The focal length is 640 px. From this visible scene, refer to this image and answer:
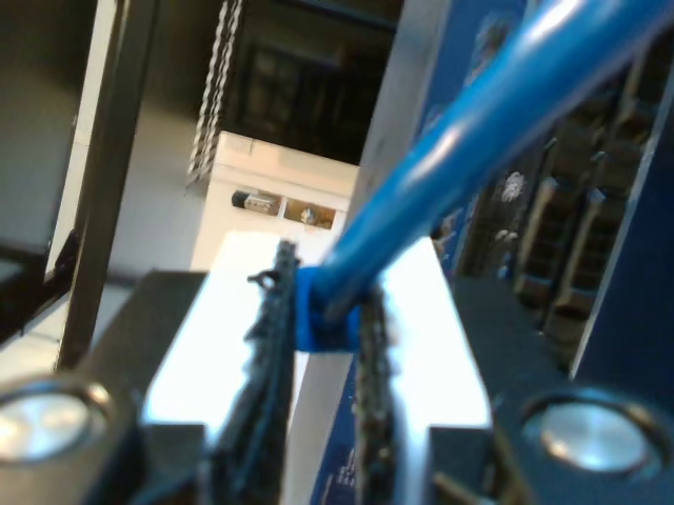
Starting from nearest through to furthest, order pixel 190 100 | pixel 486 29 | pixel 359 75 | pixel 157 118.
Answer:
1. pixel 486 29
2. pixel 157 118
3. pixel 190 100
4. pixel 359 75

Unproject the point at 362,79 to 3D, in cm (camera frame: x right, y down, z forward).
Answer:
(7.8, -74.6, 280.2)

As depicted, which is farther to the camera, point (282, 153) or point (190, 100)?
point (282, 153)

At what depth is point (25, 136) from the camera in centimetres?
81.6

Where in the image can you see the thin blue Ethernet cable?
(474, 137)

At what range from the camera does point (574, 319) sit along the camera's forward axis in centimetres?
38.9

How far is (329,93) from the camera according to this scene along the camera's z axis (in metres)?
2.814

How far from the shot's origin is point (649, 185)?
379 mm

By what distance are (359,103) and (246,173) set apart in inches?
25.20

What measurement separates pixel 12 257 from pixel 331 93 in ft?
6.898

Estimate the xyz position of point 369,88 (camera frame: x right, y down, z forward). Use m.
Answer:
(0.106, -0.708, 2.816)

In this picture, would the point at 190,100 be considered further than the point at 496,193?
Yes

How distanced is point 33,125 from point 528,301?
70.2 centimetres

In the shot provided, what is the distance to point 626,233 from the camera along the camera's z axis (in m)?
0.382

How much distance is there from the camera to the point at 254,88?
111.00 inches

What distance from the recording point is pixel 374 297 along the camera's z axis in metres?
0.086

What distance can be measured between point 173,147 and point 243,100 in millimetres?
2417

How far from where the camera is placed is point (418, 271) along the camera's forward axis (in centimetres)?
9.4
